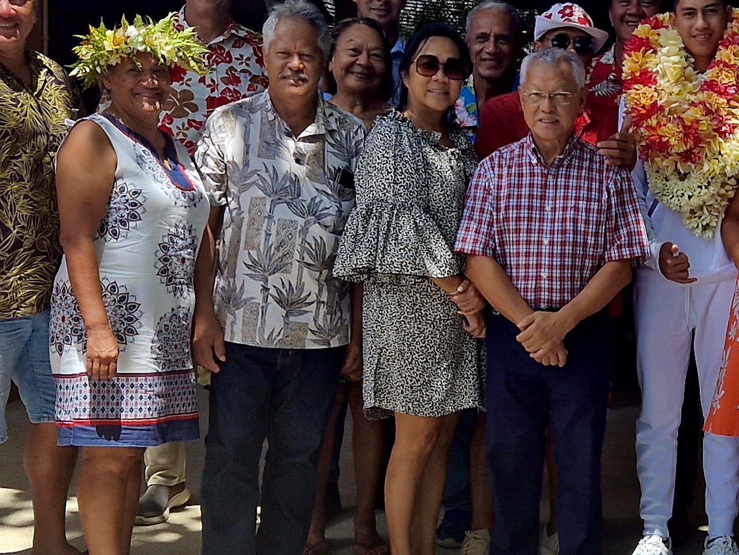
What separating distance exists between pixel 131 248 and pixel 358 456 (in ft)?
4.10

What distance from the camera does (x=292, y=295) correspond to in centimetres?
474

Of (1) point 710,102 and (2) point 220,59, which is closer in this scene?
(1) point 710,102

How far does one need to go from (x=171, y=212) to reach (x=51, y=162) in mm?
410

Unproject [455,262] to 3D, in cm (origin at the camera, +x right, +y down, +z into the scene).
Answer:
(27, -5, 475)

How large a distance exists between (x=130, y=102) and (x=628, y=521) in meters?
2.70

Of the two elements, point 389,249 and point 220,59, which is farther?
point 220,59

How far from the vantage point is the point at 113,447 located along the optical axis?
4.73m

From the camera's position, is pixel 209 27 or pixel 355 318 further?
pixel 209 27

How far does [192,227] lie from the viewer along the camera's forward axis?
4.75m

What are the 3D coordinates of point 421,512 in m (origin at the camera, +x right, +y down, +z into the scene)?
(0.18, 0.77, 5.04)

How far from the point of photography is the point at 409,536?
499 centimetres

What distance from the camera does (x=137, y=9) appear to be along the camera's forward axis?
8955 mm

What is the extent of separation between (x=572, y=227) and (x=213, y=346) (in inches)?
45.8

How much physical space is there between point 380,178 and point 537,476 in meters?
1.06

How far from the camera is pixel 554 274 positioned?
4666 mm

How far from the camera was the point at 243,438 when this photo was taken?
190 inches

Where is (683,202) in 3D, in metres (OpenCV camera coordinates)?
(1.03, -0.25, 4.98)

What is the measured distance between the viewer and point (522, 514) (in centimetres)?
484

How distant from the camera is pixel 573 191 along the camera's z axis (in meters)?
4.69

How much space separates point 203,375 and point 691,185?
99.5 inches
